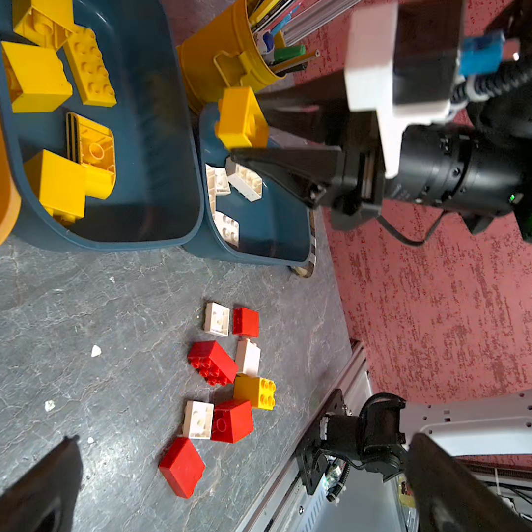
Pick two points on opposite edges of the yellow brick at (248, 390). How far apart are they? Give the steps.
Physical span ≈ 4.9 cm
Endpoints: (234, 388), (273, 395)
Apparent span = √((273 - 234)² + (395 - 388)²) = 40 px
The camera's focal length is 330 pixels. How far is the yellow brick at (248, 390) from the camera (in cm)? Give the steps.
Distance = focal length × physical span / apparent span = 330 × 4.9 / 40 = 40.4 cm
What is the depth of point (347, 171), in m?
0.22
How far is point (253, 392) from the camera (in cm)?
39.7
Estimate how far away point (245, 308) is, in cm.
46.2
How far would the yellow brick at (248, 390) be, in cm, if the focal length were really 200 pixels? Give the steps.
Distance = focal length × physical span / apparent span = 200 × 4.9 / 40 = 24.5 cm
